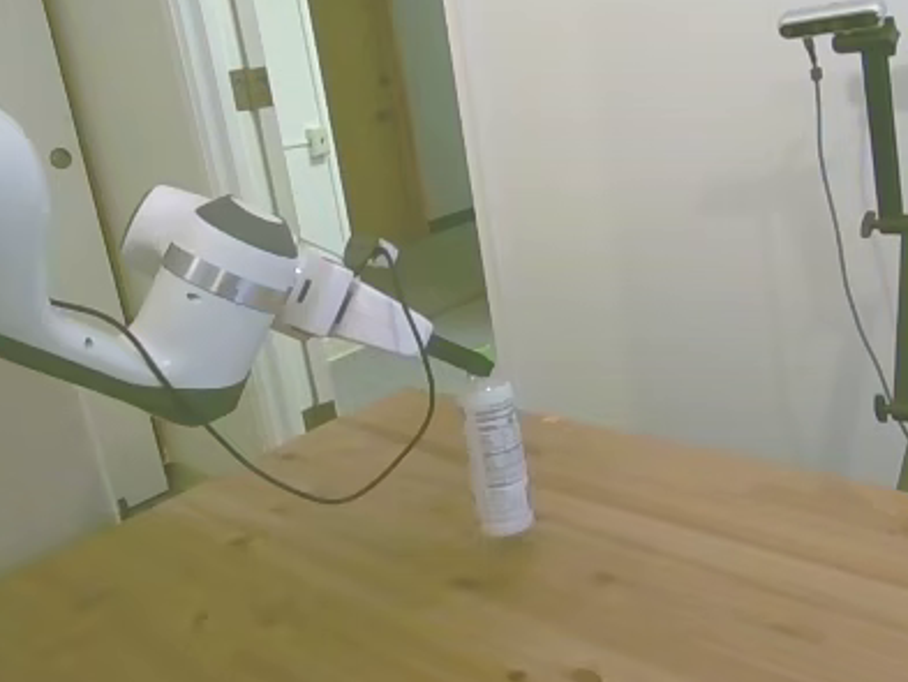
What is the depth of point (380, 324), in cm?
77.8
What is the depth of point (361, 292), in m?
0.778
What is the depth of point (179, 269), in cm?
69.2
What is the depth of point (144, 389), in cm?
66.6
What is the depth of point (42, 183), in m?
0.550
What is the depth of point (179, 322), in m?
0.686
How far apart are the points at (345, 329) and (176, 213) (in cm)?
16.4
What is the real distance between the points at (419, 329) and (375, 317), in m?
0.039
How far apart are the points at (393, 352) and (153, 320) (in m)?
0.193
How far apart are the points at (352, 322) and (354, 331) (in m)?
0.008
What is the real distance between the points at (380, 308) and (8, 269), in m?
0.297
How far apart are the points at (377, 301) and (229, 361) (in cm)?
13.3
